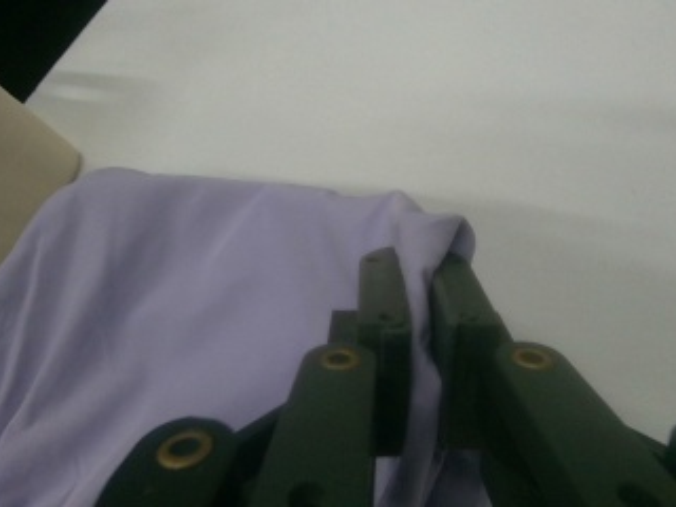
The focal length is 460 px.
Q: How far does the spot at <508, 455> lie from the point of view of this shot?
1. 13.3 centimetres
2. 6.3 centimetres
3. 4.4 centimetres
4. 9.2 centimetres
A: 2
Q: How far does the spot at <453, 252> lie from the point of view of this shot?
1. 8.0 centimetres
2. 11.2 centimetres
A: 2
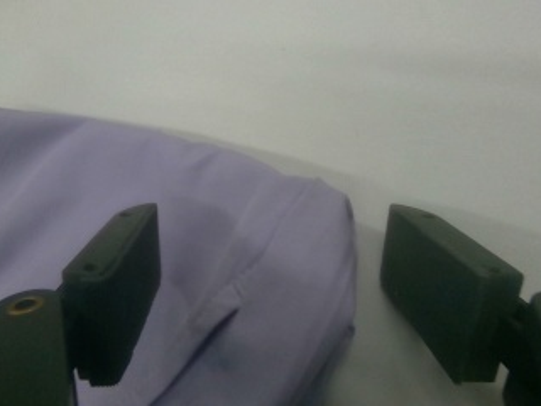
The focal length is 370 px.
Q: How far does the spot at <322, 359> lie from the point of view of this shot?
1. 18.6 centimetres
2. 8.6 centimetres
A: 2
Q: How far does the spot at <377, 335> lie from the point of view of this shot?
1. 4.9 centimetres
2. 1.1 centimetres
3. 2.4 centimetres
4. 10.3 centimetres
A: 4
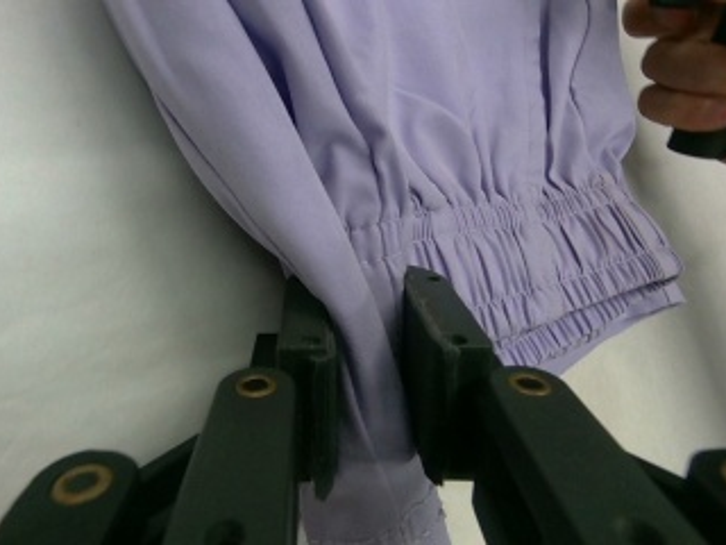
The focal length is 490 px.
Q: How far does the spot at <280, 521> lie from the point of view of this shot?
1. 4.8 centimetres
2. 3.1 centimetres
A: 1
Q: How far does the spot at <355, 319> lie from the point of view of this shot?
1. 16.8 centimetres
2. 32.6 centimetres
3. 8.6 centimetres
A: 3
